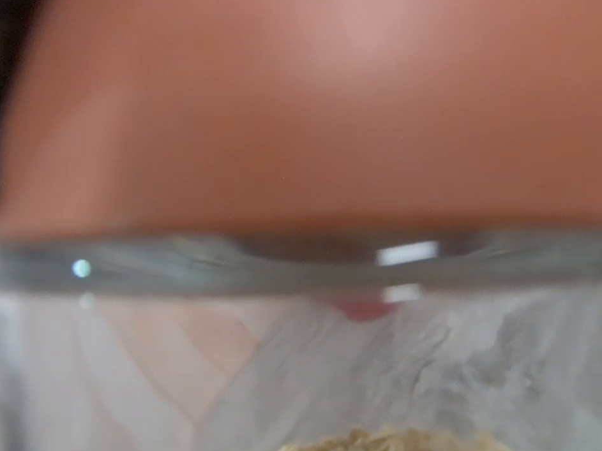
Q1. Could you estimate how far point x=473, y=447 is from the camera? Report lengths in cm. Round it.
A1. Approximately 6 cm

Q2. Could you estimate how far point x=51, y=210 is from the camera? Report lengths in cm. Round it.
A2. Approximately 9 cm

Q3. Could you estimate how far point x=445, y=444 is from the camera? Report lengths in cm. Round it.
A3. Approximately 6 cm

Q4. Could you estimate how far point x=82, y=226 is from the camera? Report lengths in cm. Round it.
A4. Approximately 8 cm

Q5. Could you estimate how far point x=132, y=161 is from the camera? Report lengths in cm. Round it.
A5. Approximately 8 cm

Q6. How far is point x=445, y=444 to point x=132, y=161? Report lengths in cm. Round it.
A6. Approximately 6 cm

